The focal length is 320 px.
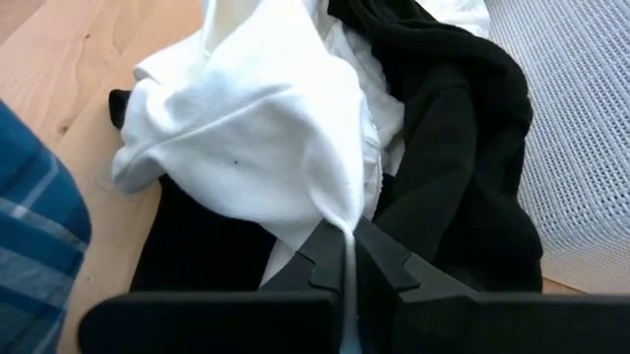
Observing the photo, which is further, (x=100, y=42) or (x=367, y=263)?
(x=100, y=42)

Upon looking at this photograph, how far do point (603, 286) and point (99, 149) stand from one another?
41.7 cm

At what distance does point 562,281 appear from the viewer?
0.30m

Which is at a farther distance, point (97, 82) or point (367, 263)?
point (97, 82)

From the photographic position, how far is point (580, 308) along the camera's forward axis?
3.4 cm

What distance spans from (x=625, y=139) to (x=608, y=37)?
9.2 cm

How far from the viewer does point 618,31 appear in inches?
9.59

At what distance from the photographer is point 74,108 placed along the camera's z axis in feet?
0.56

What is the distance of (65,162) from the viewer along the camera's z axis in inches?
6.20

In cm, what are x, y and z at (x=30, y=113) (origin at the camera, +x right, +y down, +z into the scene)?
(-14.4, -3.3, 16.0)

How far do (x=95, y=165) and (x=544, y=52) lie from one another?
37.1 centimetres

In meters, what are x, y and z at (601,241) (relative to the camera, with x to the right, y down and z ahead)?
(0.212, 0.047, 0.232)

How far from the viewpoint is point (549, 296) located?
35mm

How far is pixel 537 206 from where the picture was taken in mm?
254

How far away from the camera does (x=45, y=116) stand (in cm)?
16.2

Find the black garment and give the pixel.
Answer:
(453, 147)

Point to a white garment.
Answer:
(339,218)

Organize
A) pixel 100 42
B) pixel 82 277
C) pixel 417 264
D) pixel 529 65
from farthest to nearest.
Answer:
pixel 529 65
pixel 100 42
pixel 82 277
pixel 417 264
